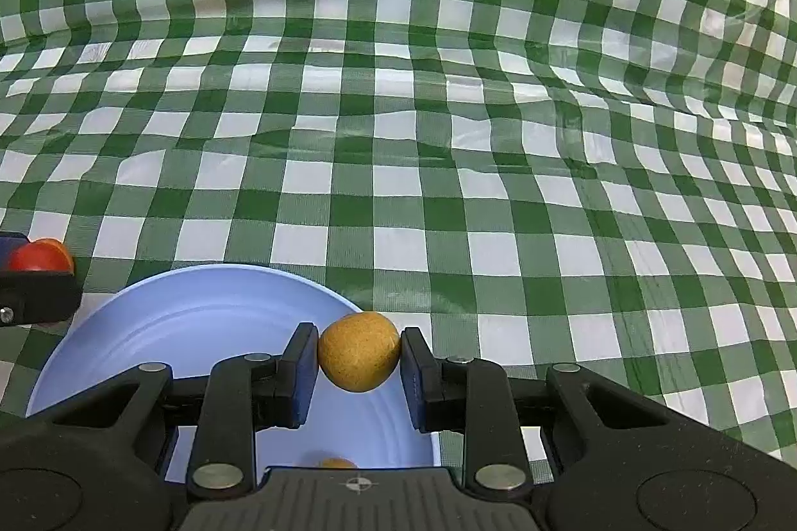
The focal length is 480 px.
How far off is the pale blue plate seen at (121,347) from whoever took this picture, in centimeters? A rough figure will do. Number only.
23

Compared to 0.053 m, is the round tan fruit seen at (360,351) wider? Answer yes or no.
no

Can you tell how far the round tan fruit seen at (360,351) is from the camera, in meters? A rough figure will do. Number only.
0.13

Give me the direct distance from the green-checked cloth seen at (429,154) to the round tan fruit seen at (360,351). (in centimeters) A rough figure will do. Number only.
25

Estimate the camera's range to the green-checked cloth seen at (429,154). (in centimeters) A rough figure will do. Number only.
35

